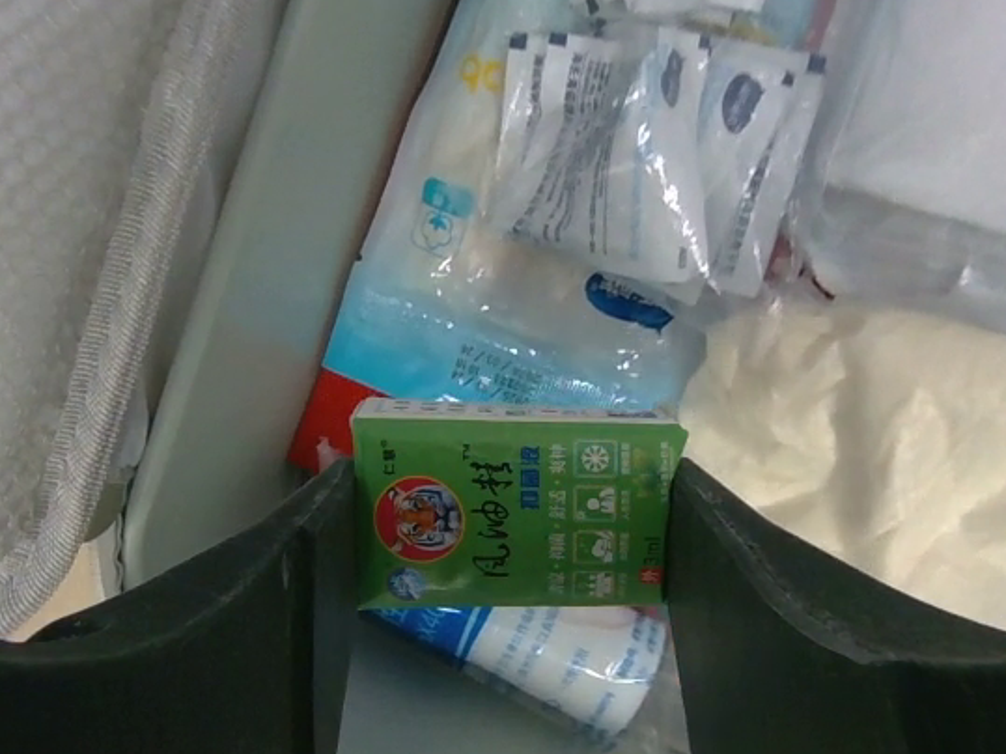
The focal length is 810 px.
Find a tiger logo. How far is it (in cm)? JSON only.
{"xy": [420, 519], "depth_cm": 13.4}
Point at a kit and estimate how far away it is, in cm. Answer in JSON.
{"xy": [249, 305], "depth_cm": 16.8}
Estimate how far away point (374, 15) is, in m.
0.167
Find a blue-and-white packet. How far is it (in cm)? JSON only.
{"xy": [519, 351], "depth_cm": 19.7}
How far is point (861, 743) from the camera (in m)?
0.061
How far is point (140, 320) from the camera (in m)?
0.135
